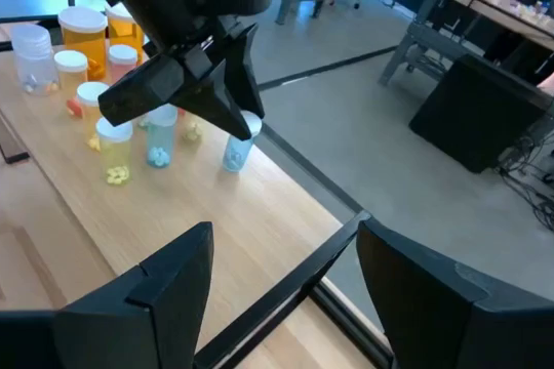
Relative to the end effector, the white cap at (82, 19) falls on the left.
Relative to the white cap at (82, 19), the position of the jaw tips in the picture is lower.
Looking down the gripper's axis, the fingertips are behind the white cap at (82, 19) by 27.7 centimeters.
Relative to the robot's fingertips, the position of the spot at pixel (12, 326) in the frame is lower.
